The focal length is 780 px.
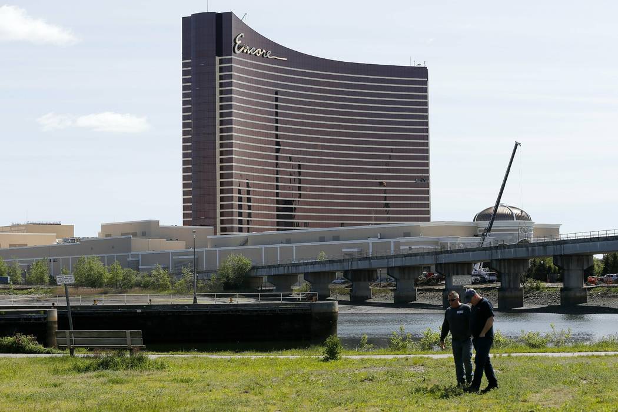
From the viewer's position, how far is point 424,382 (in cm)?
1909

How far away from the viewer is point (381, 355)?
1076 inches

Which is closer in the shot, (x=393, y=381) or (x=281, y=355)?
(x=393, y=381)

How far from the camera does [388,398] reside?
1722cm

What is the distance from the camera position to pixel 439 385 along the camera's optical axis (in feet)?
60.5

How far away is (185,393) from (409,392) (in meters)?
5.33

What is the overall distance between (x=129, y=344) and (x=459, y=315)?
1185 centimetres

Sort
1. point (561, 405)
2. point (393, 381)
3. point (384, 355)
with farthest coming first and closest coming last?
1. point (384, 355)
2. point (393, 381)
3. point (561, 405)

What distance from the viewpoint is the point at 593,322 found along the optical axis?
2574 inches

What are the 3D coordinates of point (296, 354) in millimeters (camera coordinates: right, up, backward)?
(-475, -5581, -29359)

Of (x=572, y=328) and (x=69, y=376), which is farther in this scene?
(x=572, y=328)

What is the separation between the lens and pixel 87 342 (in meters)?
26.9

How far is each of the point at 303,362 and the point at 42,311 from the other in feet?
104

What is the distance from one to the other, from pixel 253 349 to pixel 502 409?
32.2 meters

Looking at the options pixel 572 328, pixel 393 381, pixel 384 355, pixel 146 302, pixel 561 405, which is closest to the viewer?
pixel 561 405

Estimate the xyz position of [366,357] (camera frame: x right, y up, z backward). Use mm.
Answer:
(1928, -5040, -26000)

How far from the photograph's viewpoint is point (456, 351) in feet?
59.8

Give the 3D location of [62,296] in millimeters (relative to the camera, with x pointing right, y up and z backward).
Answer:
(-24318, -8956, -77000)

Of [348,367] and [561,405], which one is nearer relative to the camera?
[561,405]

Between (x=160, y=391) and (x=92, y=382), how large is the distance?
9.09ft

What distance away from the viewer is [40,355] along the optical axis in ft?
96.3

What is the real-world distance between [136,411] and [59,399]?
2810 millimetres

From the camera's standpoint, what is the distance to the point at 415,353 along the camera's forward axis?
27828 millimetres
